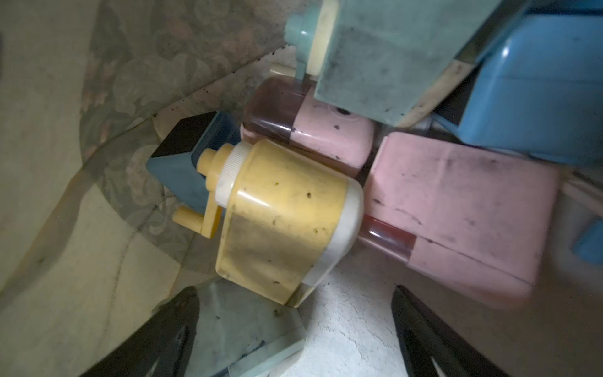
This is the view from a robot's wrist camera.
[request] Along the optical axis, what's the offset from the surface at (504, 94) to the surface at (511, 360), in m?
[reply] 0.044 m
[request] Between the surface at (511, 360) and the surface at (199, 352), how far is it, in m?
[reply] 0.165 m
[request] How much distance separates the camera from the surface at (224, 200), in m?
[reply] 0.096 m
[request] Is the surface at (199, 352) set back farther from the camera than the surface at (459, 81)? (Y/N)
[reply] Y
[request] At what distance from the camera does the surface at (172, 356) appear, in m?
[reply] 0.079 m
